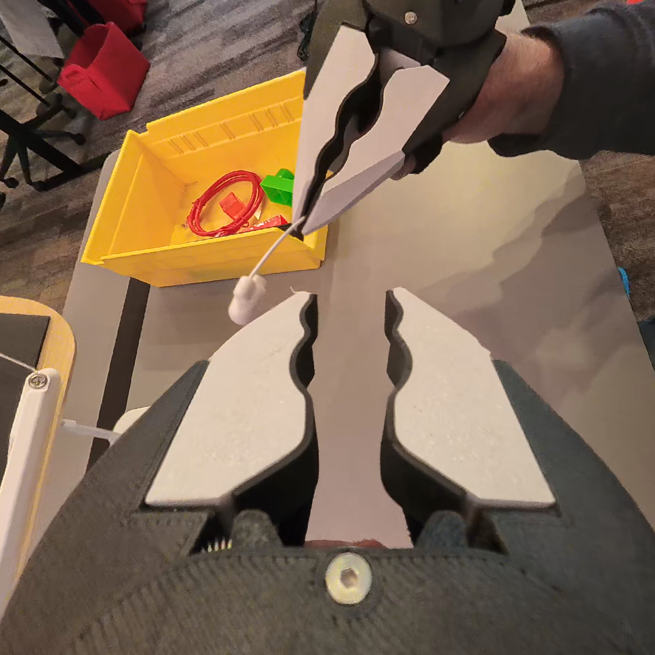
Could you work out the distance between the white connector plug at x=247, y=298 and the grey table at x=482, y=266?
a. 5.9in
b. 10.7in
b
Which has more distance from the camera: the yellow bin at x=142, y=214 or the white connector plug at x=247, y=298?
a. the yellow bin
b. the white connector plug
a
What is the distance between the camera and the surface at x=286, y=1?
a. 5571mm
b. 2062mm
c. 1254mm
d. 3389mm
b
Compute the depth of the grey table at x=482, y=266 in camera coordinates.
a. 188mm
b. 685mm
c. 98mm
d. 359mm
d
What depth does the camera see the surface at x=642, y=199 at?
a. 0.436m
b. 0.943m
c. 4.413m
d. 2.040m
b
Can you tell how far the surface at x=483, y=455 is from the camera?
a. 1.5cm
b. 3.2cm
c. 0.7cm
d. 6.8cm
d
